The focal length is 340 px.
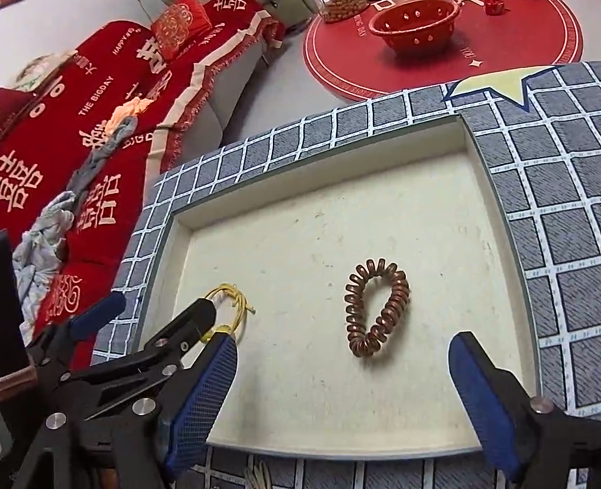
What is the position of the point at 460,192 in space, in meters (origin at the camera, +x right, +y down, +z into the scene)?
(0.112, -0.038, 0.217)

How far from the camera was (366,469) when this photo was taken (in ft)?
0.52

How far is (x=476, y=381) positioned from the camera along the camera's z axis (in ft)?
0.28

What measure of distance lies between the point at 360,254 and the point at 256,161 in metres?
0.20

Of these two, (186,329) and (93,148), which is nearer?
(186,329)

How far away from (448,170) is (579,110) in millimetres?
139

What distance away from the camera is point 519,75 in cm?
24.5

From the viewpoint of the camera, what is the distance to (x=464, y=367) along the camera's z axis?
0.10 m

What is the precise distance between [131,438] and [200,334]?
0.390 feet

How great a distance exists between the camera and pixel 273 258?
0.27 meters

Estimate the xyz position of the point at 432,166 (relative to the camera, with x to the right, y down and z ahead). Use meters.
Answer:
(0.100, -0.061, 0.240)

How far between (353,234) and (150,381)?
0.17m

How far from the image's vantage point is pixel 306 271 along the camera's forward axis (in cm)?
24.9

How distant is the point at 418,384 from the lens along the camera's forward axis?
0.550ft

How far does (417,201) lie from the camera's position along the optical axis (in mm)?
232

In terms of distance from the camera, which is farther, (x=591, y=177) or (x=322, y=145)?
(x=322, y=145)

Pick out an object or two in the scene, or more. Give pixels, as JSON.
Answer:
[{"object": "bracelet", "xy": [231, 304]}]

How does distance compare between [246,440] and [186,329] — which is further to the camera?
[246,440]
